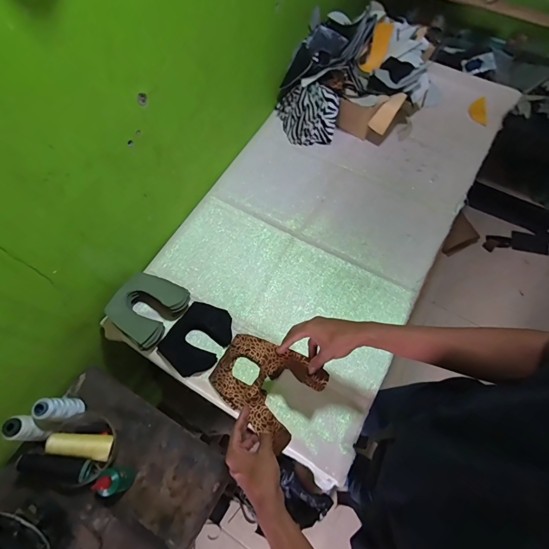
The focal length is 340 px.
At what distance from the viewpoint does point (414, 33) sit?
928 millimetres

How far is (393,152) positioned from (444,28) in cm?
81.1

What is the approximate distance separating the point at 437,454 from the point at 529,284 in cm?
155.0

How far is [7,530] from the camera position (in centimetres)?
51.4

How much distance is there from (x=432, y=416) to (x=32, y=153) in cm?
63.2

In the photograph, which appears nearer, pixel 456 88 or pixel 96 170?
pixel 96 170

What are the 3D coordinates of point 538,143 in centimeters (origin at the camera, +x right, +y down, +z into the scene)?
(87.8, -43.5, 112.1)

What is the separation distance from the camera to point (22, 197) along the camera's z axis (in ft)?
1.58

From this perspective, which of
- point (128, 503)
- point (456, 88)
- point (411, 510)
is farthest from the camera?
point (456, 88)

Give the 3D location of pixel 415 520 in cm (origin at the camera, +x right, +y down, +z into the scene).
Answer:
(13.7, 23.7, 32.5)

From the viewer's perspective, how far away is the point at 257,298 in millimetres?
794

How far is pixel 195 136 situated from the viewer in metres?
0.75

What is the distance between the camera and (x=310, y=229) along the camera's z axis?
869 mm

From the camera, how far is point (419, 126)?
97.4 cm

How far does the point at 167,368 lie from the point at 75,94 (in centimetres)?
53.0

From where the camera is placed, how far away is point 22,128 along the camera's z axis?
1.434ft

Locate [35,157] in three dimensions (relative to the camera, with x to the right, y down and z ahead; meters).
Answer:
(-0.332, -0.163, 0.469)

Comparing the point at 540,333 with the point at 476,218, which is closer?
the point at 540,333

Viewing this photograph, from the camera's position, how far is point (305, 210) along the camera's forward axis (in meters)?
0.89

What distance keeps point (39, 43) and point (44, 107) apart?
7.4 cm

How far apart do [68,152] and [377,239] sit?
682 mm

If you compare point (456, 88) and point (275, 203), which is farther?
point (456, 88)

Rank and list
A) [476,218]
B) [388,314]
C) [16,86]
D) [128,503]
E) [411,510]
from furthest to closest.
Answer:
1. [476,218]
2. [388,314]
3. [128,503]
4. [16,86]
5. [411,510]
